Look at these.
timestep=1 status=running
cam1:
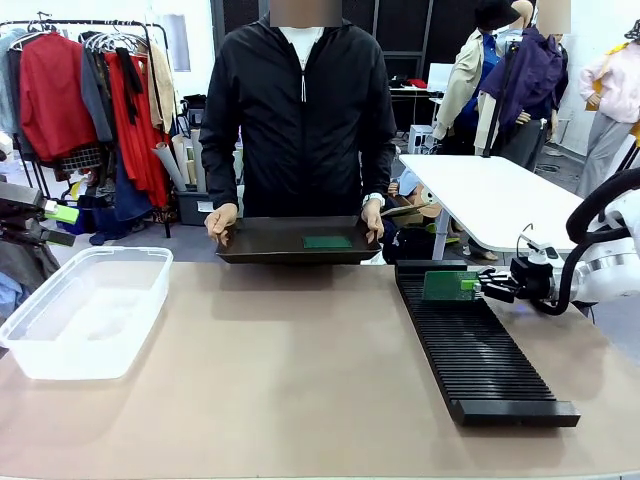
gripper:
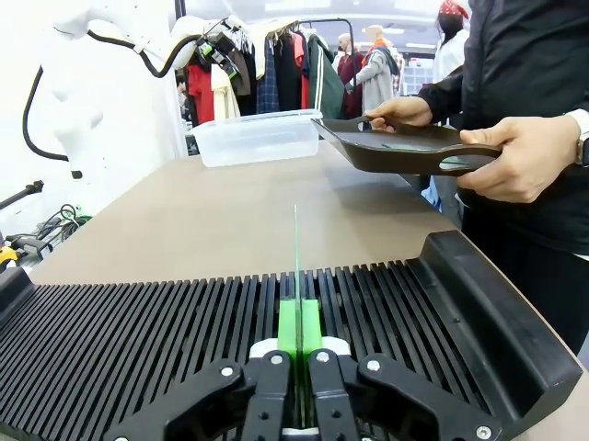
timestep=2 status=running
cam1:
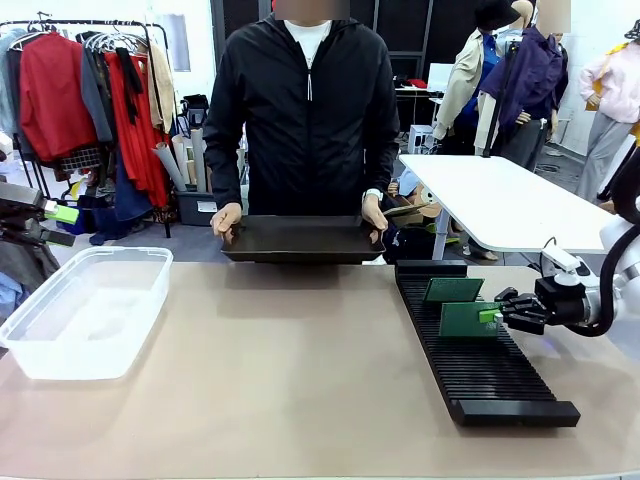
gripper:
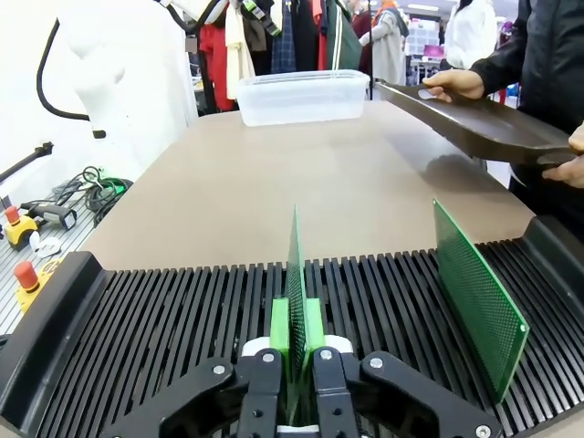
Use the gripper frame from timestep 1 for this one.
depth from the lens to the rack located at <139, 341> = 0.213 metres
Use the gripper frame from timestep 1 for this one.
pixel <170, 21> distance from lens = 2.004 metres
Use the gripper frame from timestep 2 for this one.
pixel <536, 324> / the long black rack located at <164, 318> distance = 0.276 metres
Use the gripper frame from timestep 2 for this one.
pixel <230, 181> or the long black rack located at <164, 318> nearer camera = The long black rack located at <164, 318>
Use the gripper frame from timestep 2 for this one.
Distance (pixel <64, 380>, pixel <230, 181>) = 0.356 metres
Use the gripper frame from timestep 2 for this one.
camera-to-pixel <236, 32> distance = 1.634 metres
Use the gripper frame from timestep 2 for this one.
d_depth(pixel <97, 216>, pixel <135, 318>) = 0.474 metres
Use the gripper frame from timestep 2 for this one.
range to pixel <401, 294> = 0.234 metres
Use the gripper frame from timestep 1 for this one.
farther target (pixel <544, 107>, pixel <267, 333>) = Pixel <544, 107>
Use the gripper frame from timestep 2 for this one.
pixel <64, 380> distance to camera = 0.173 metres
